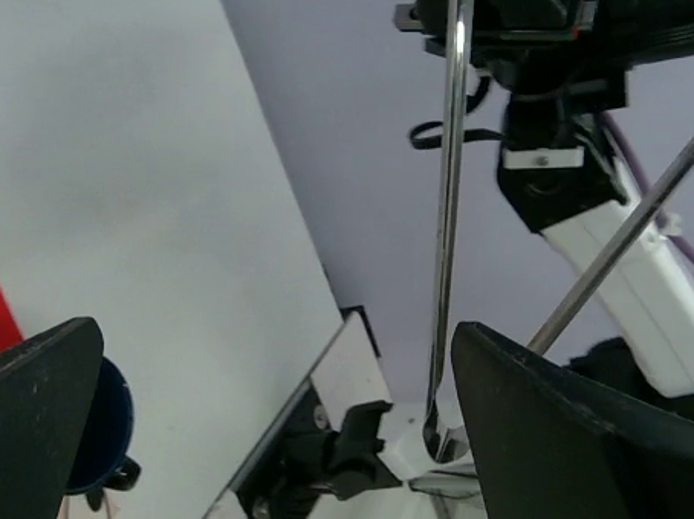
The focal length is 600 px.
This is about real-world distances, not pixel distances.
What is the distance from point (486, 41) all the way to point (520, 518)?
8.09 inches

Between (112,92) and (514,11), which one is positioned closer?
(514,11)

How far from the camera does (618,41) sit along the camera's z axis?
0.310 metres

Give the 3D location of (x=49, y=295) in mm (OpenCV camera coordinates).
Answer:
(-234, 28, 452)

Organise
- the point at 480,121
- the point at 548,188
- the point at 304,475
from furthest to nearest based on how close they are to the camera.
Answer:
the point at 480,121 → the point at 304,475 → the point at 548,188

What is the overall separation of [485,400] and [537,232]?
10.84 inches

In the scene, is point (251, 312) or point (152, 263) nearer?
point (152, 263)

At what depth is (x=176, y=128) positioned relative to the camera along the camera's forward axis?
24.99 inches

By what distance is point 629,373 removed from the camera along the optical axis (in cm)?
47.5

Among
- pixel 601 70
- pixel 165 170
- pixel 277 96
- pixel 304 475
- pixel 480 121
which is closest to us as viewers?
pixel 601 70

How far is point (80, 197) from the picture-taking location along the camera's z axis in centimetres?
50.0

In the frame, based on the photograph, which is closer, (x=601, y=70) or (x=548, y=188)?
(x=601, y=70)

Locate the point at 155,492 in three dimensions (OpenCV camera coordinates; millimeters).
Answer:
(-168, 205, 509)

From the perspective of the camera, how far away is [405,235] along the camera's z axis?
2.832 ft

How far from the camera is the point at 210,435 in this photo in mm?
586

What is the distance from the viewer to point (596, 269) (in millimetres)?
391

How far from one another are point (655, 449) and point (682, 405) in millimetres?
419

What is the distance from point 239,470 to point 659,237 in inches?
17.70

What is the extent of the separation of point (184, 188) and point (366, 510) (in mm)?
518

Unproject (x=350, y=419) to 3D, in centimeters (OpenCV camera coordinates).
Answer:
(0.3, 17.3, 64.9)

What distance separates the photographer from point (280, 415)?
2.284 ft

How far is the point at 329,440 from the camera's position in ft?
2.165

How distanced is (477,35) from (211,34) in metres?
0.558
